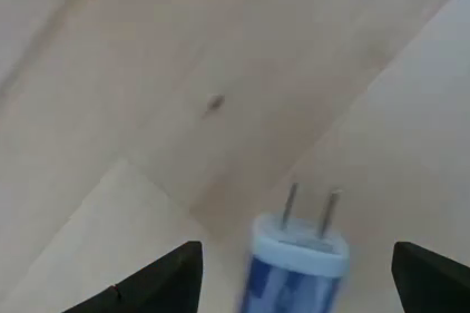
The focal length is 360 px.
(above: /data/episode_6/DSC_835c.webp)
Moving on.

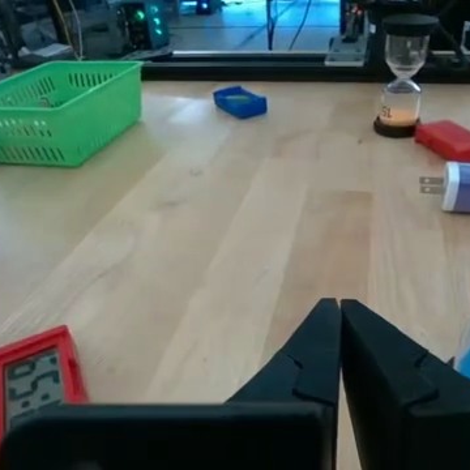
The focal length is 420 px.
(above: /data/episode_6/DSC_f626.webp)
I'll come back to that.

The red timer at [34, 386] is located 5.6 inches from the end effector's fingertips.
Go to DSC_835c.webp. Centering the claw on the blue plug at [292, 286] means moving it 0.1 inches left and 0.1 inches down.
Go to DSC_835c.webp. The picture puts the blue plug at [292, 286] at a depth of 3.9 inches.
